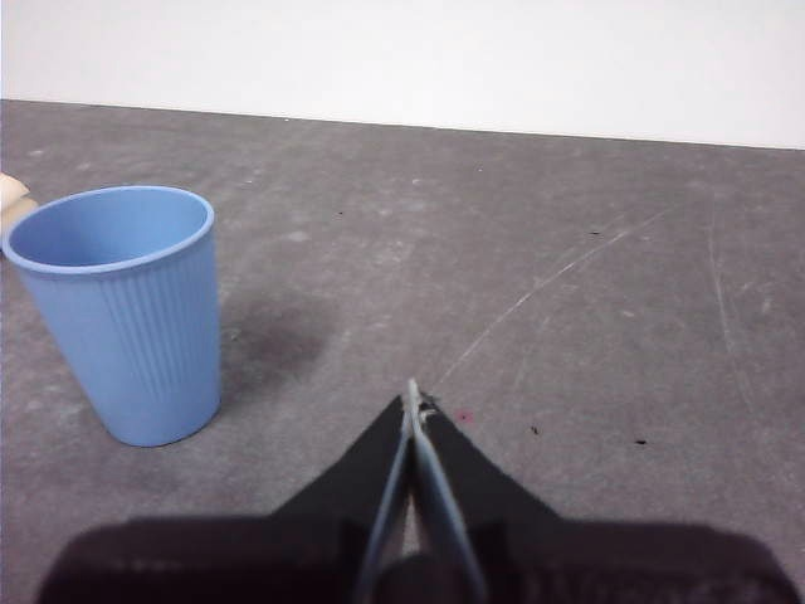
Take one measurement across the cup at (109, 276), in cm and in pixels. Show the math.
Physical size ≈ 12.0 cm
Edge pixels: (105, 188), (118, 440)
Size in the image = √((118 - 105)² + (440 - 188)²) = 252 px
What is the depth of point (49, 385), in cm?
31.2
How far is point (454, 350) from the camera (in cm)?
34.6
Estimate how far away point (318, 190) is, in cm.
55.0
